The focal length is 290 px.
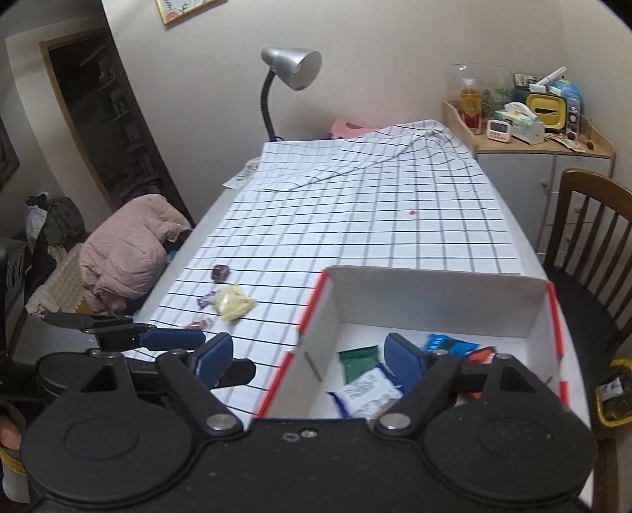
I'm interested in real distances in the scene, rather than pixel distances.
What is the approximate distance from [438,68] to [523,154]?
1.481 ft

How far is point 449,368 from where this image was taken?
8.0cm

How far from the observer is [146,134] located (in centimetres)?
236.0

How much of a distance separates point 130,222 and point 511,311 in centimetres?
130.1

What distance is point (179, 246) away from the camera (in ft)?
4.118

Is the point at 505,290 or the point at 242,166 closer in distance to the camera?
the point at 505,290

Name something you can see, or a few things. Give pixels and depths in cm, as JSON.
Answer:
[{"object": "doorway", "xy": [103, 118], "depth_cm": 248.4}]

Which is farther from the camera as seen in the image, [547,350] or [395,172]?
[395,172]

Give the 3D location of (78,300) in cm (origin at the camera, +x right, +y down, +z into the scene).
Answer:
(-155.6, 21.8, 151.3)

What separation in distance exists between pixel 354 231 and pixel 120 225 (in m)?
1.018

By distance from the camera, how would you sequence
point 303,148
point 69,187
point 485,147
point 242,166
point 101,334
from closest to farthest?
point 101,334 < point 485,147 < point 303,148 < point 242,166 < point 69,187

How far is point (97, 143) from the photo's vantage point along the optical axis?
2.603 meters

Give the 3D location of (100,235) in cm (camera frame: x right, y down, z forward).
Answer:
(-90.3, -14.0, 102.4)

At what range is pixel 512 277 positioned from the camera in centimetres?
27.2

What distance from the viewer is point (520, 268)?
405 mm

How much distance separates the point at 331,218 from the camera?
2.141 feet

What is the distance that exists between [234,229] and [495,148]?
77.8 cm

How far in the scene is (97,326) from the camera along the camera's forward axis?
17.8 centimetres
